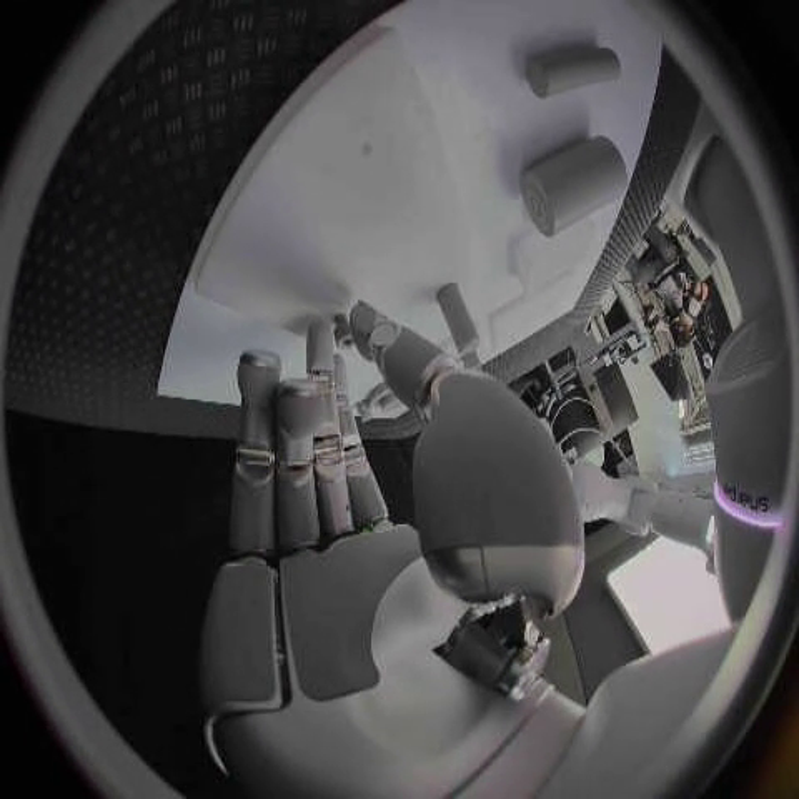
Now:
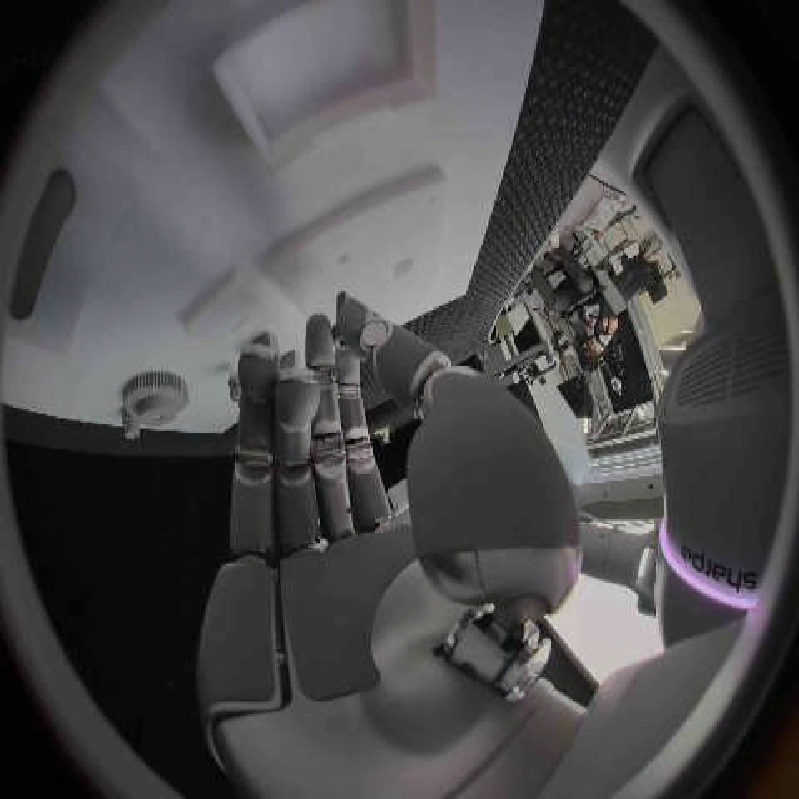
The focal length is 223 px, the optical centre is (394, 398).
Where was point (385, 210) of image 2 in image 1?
[548, 286]
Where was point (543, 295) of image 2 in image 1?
[629, 269]
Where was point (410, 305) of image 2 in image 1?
[542, 321]
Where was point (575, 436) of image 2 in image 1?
[669, 421]
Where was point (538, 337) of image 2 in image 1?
[627, 315]
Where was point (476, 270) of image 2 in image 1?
[581, 292]
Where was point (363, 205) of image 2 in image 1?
[540, 286]
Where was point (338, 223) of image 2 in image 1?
[529, 295]
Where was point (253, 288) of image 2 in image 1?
[480, 326]
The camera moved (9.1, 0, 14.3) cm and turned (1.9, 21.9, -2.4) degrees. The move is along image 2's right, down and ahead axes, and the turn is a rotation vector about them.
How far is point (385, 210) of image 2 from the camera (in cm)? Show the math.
Same point in image 1: (548, 286)
Lens distortion: too large to triangulate
Estimated depth ~ 11.0 cm
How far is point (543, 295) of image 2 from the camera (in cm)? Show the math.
Same point in image 1: (629, 269)
Lens distortion: too large to triangulate
Estimated depth ~ 205.2 cm
